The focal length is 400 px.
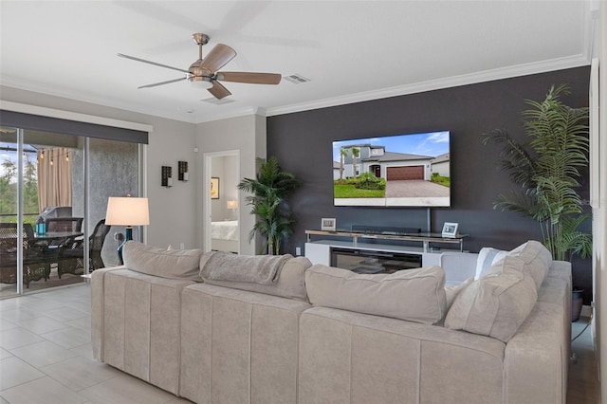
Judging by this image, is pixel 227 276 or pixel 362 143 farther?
pixel 362 143

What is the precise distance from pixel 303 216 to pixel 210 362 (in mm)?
4145

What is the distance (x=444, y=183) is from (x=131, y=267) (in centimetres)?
360

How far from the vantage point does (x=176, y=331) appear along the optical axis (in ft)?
7.45

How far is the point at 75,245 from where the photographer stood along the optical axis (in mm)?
5613

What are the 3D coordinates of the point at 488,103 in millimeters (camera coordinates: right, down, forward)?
(2143, -1135, 4617)

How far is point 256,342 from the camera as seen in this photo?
1.94 m

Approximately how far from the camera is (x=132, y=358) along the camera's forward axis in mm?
2533

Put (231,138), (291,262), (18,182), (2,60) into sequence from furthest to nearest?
1. (231,138)
2. (18,182)
3. (2,60)
4. (291,262)

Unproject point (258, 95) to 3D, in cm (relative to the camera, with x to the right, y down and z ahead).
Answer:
(-63, -150, 561)

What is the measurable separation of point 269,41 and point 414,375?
317 centimetres

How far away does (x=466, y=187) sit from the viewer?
4.77 metres

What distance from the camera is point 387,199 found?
17.3ft

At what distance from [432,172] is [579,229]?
1613 millimetres

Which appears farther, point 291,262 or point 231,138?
point 231,138

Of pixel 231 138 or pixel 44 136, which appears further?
pixel 231 138

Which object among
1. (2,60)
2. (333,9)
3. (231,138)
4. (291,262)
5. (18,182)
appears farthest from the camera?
(231,138)

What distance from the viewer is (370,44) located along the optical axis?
12.4 ft

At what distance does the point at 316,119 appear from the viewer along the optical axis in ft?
19.8

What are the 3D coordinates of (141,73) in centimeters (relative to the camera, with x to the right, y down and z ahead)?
(-188, -149, 464)

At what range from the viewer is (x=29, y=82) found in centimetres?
496

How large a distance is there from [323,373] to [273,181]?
4.47 metres

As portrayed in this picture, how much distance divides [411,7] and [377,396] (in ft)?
9.09
